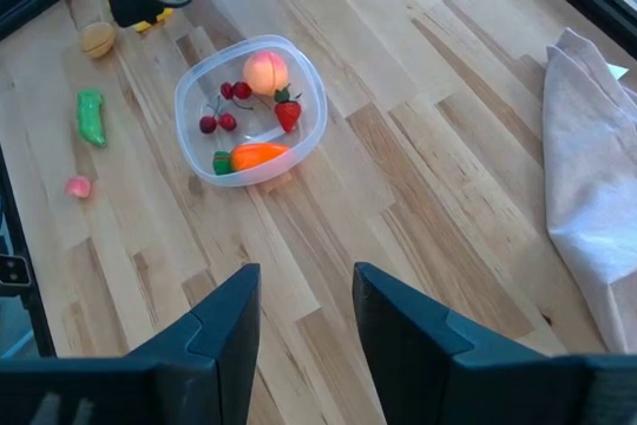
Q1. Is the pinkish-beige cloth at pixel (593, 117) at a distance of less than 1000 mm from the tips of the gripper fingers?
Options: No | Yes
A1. Yes

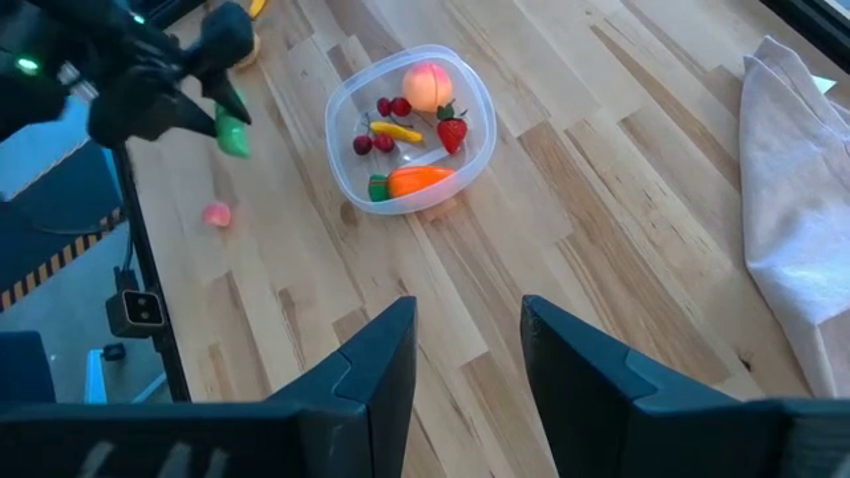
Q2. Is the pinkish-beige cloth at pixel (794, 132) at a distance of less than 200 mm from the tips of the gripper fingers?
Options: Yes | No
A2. No

